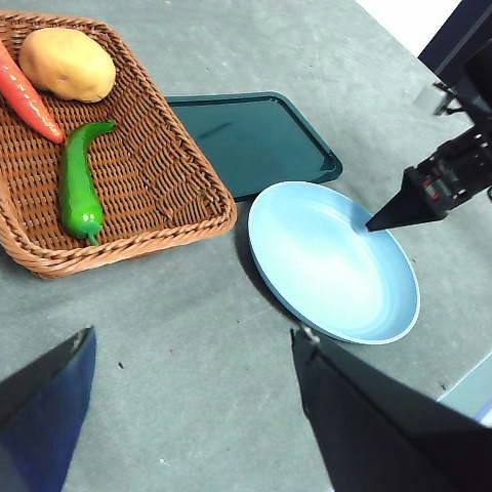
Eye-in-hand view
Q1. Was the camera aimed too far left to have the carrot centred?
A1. no

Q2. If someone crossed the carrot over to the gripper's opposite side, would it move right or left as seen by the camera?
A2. right

